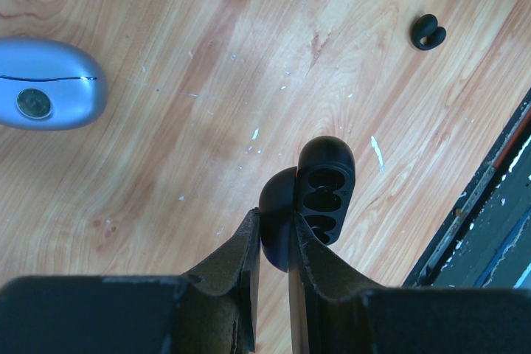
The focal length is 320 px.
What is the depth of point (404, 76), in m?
0.254
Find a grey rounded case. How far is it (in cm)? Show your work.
Location: (32, 79)
Opposite edges: (32, 129), (36, 39)
Apparent size = sqrt((36 - 32)^2 + (129 - 39)^2) = 90 px
Actual size: about 4.6 cm
Distance = focal length * actual size / apparent size = 320 * 4.6 / 90 = 16.4 cm
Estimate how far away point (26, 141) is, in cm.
19.0
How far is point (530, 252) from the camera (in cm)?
36.5
